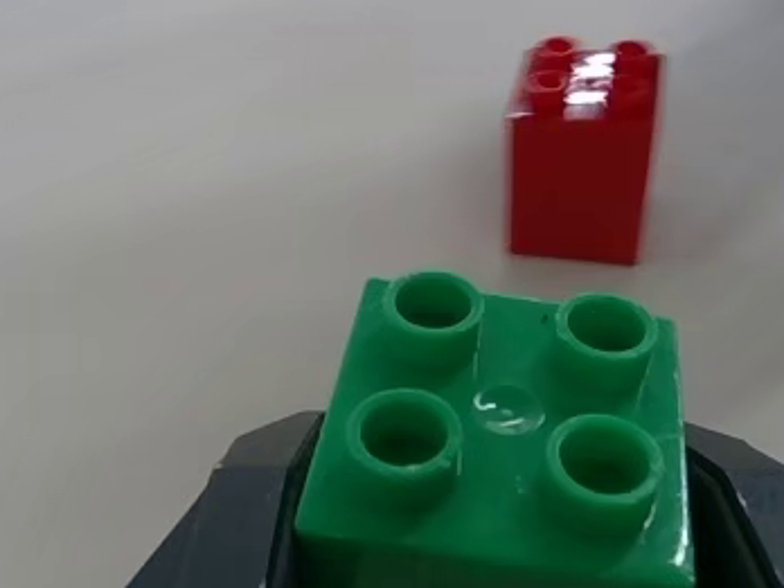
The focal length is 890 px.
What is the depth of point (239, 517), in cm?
7.3
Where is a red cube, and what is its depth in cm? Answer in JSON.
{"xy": [582, 116], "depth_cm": 19.5}
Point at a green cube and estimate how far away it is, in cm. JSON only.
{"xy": [492, 526], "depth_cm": 7.3}
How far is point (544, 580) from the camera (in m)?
0.07
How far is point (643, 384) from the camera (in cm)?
8.4
